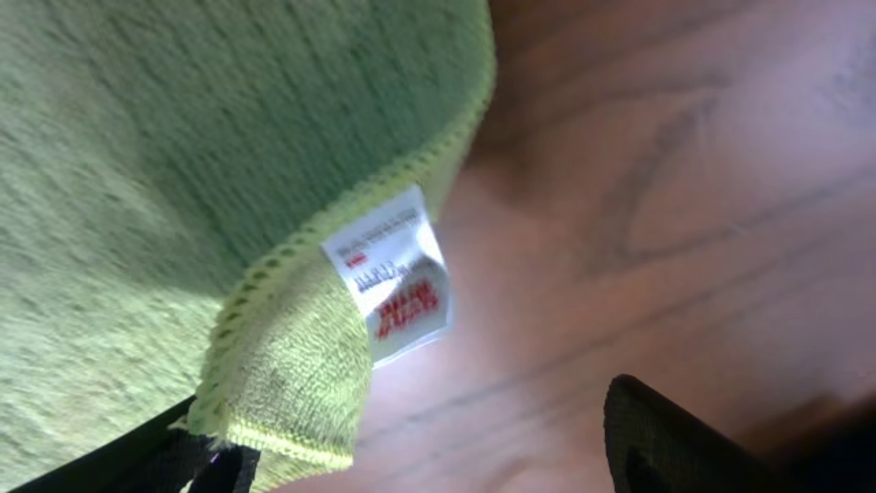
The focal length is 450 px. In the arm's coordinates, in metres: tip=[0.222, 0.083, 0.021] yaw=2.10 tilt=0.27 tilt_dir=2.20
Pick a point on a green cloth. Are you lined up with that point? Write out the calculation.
Green cloth: at (216, 122)
Where the gripper would land: (400, 319)
Offset right in the image ≈ -0.039 m
Offset up in the image ≈ 0.056 m
Image right, in the arm's axes = (cos(yaw), sin(yaw)) = (cos(2.10), sin(2.10)) = (-0.505, 0.863)
Image up, in the arm's axes = (-sin(yaw), cos(yaw)) = (-0.863, -0.505)
Move = offset right * image right + offset up * image up = -0.039 * (-0.505, 0.863) + 0.056 * (-0.863, -0.505) = (-0.029, -0.062) m
New position = tip + move = (0.222, 0.083) + (-0.029, -0.062) = (0.193, 0.021) m
Length of the move = sqrt((-0.029)^2 + (-0.062)^2) = 0.068 m
Lined up (within 0.02 m)? 0.068 >= 0.02, so no
